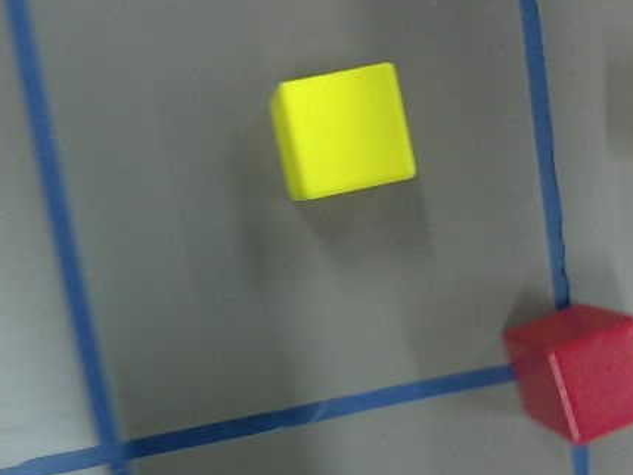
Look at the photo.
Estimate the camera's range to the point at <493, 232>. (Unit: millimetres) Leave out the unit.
354
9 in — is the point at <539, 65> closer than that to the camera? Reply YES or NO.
NO
